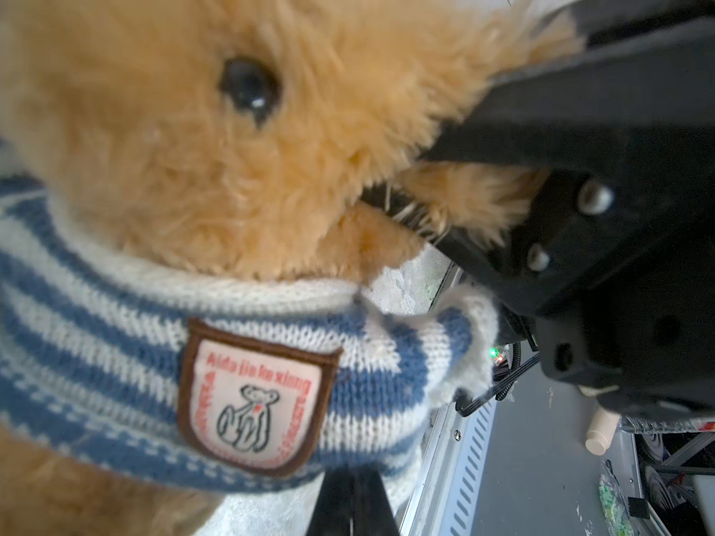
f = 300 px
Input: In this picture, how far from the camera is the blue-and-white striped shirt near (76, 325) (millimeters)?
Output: 59 millimeters
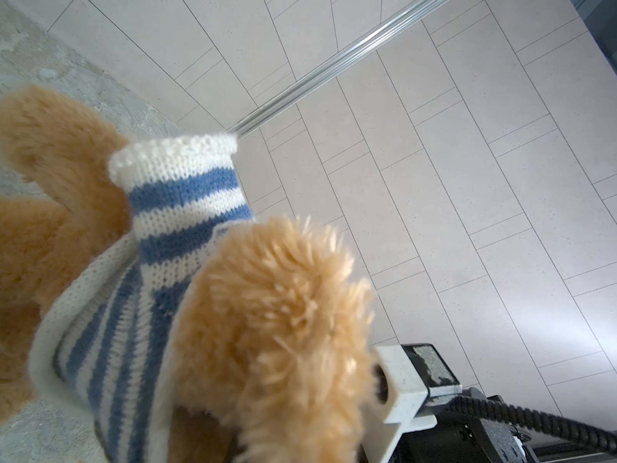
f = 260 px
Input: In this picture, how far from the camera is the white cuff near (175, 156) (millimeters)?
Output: 74 millimeters
